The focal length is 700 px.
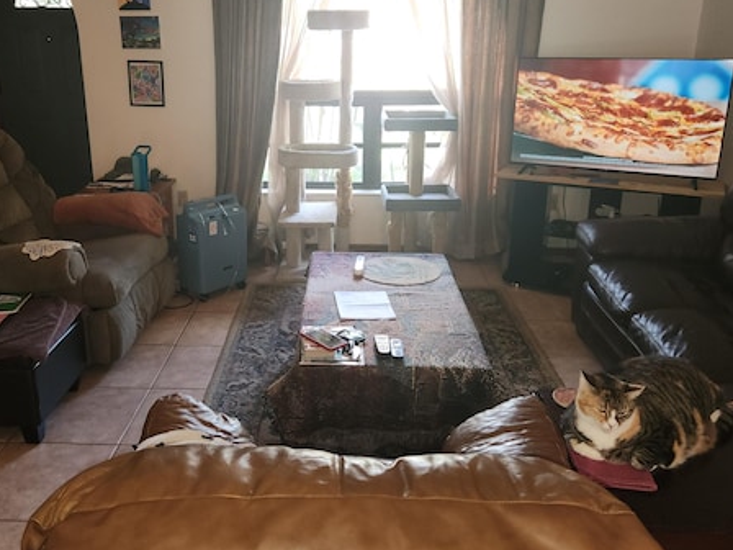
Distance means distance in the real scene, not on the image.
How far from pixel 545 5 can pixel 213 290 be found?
8.69 ft

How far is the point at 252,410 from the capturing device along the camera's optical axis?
2928 millimetres

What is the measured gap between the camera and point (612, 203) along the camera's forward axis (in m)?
4.43

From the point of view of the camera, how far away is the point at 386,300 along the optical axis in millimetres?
2984

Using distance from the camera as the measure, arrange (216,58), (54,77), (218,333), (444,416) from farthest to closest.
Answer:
(54,77), (216,58), (218,333), (444,416)

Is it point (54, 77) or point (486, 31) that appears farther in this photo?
point (54, 77)

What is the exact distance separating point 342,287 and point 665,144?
6.52 feet

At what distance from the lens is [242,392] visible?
3070mm

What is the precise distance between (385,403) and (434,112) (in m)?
2.44

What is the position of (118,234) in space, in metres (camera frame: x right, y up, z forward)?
(-1.34, 0.22, 3.71)

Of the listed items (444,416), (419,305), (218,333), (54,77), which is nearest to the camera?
(444,416)

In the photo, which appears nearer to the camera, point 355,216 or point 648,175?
point 648,175

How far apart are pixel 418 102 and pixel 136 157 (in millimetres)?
1840

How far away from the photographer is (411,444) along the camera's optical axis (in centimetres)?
253

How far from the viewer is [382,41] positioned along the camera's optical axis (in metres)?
4.57

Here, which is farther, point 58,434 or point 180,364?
point 180,364

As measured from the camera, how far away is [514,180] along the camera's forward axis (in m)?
4.26

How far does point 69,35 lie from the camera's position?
5.22 m

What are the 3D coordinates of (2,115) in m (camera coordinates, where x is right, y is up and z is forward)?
(-2.95, 1.29, 5.41)

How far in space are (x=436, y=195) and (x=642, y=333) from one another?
6.17 ft

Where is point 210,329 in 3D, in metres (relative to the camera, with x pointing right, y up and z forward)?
(-0.83, -0.29, 3.69)

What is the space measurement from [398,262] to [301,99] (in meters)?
1.38

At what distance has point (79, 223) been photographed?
12.2 ft
